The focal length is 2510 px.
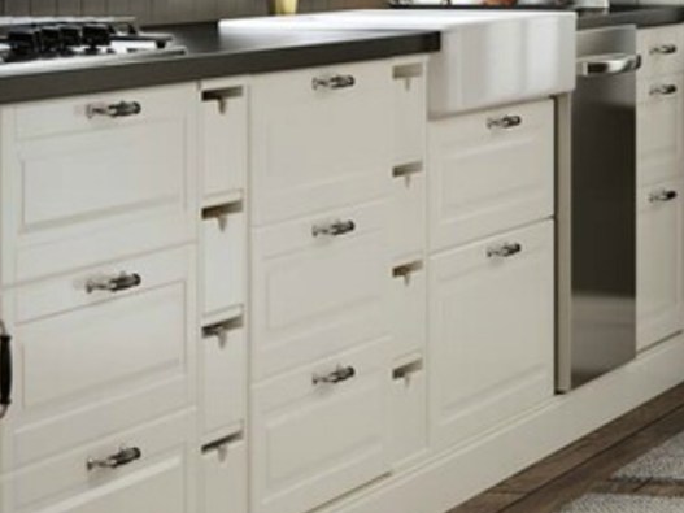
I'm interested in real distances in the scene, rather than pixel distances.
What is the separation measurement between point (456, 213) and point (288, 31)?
1.86 feet

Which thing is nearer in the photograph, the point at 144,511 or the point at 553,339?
the point at 144,511

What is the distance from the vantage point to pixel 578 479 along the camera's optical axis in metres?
5.34

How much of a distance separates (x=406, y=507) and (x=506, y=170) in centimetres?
85

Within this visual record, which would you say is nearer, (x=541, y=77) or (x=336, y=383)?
(x=336, y=383)

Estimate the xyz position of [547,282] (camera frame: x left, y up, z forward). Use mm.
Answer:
(-455, -58, 5569)

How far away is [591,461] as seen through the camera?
5.55 metres

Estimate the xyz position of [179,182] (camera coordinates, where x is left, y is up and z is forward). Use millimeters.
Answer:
(245, 112, 3815)

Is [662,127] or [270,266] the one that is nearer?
[270,266]

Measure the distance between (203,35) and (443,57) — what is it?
1.65 ft

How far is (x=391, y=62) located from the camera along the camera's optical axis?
15.2ft

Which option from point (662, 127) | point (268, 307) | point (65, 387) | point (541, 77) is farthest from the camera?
point (662, 127)

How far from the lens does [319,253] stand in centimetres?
434

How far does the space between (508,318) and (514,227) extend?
0.20m

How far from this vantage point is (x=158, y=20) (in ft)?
16.8

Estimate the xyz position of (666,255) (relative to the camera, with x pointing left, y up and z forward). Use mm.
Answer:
(-833, 3, 6434)

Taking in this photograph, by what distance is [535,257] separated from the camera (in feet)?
18.0

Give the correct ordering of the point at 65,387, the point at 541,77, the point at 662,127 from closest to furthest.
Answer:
1. the point at 65,387
2. the point at 541,77
3. the point at 662,127

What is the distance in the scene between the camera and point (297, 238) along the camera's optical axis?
13.9ft

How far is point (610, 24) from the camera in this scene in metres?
5.89

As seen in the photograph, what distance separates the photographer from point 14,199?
3325 mm

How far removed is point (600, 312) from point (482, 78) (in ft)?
3.34

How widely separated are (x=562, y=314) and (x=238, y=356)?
1723 millimetres
